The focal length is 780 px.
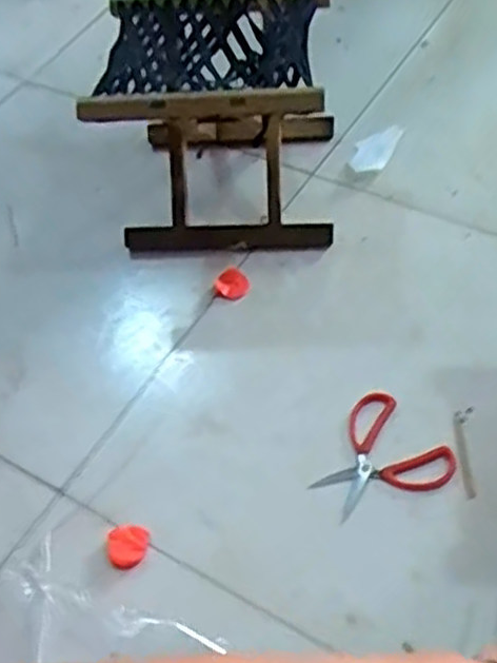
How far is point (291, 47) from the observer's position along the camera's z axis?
1035mm

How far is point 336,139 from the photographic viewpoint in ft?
4.272

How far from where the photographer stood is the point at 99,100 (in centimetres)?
99.5

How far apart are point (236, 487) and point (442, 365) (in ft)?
1.011

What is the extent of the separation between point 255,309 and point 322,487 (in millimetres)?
291

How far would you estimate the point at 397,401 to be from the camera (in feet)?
3.148

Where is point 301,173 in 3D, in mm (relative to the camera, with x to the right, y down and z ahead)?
(85, -250, 1253)

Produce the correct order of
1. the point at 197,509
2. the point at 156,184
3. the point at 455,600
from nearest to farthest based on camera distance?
the point at 455,600
the point at 197,509
the point at 156,184

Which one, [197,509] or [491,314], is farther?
[491,314]

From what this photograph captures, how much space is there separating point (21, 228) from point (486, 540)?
2.865 ft

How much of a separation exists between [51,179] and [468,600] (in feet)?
2.906

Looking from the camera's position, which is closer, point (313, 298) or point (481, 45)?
point (313, 298)

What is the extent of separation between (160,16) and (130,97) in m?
0.164

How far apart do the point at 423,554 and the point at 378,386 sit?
223mm

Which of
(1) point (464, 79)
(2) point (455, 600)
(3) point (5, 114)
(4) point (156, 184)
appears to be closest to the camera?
(2) point (455, 600)

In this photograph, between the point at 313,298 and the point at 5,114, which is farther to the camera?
the point at 5,114

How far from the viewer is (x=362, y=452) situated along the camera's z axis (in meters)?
0.922

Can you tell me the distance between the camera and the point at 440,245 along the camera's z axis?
1132mm

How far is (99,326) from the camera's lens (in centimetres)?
111.8

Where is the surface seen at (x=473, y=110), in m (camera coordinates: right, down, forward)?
(0.367, -0.360, 1.281)

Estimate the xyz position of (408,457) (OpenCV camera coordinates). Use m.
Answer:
(0.188, 0.149, 0.909)

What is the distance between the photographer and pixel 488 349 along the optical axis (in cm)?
99.4

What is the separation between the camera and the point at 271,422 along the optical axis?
0.957 metres
